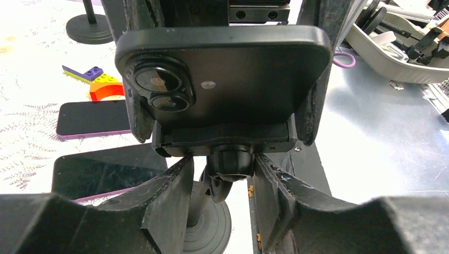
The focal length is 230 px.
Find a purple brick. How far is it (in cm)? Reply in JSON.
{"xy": [94, 72], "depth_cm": 41.8}
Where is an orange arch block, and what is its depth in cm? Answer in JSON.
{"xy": [103, 90], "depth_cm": 39.6}
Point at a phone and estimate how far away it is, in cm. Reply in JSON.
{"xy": [88, 118], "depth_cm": 36.4}
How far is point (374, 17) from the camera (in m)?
0.684
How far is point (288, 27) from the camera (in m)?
0.069
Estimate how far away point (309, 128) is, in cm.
9.9
